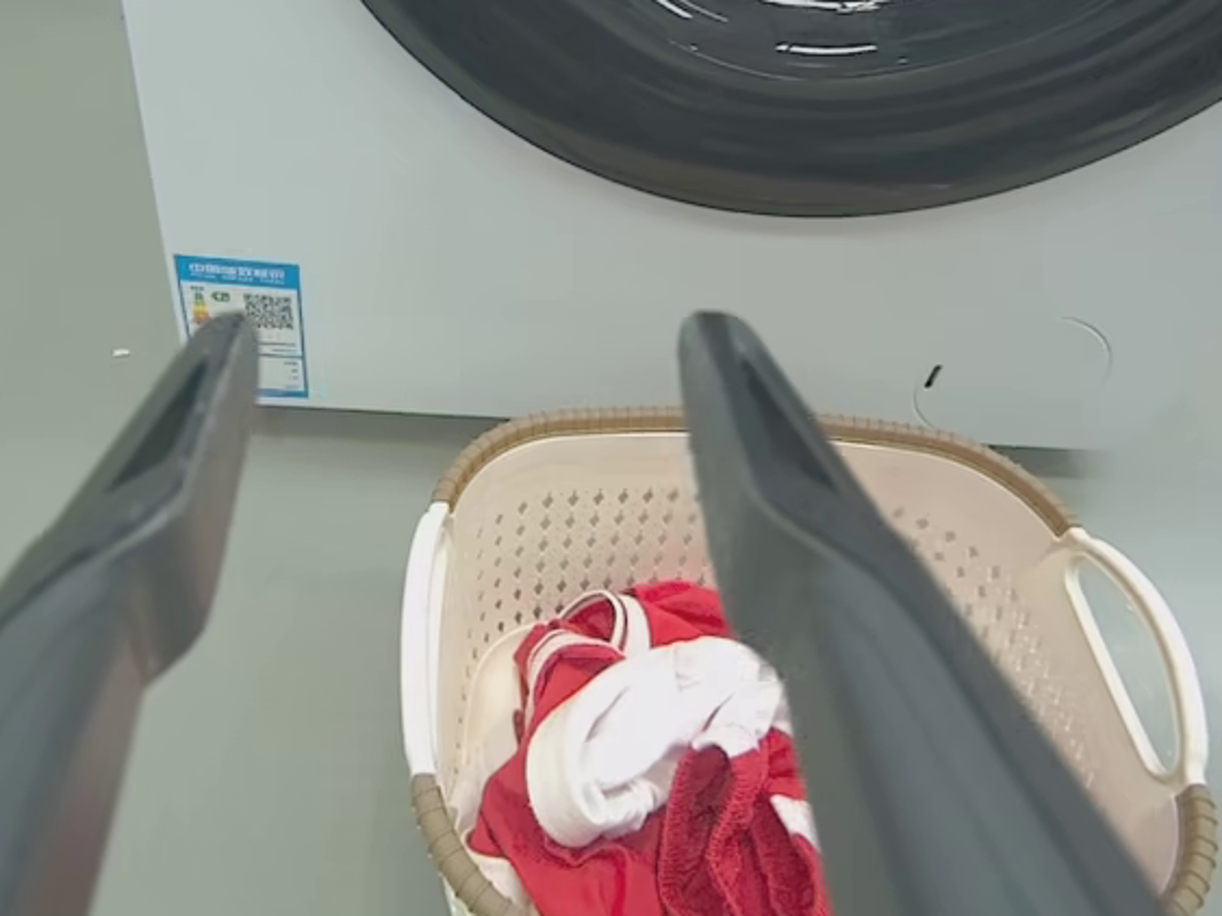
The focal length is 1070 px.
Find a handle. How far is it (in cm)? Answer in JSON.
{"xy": [1082, 543], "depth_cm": 45.7}
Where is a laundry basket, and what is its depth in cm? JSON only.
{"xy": [561, 517], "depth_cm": 52.1}
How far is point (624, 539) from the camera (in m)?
0.536
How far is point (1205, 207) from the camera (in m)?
0.523
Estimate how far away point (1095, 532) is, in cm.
65.6
